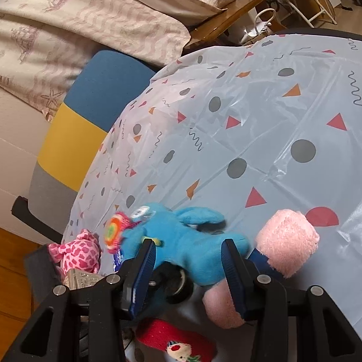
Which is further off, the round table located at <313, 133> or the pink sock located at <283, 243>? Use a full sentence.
Of the pair the round table located at <313, 133> and the pink sock located at <283, 243>, the one farther out is the round table.

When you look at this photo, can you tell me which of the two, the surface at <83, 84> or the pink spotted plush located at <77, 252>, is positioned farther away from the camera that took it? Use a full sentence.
Between the pink spotted plush located at <77, 252> and the surface at <83, 84>, the one that lies farther from the camera is the surface at <83, 84>.

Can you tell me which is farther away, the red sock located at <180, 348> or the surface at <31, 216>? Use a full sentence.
For the red sock located at <180, 348> versus the surface at <31, 216>, the deeper object is the surface at <31, 216>.

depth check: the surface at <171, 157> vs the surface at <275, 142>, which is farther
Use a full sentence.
For the surface at <171, 157> versus the surface at <275, 142>, the deeper object is the surface at <171, 157>.

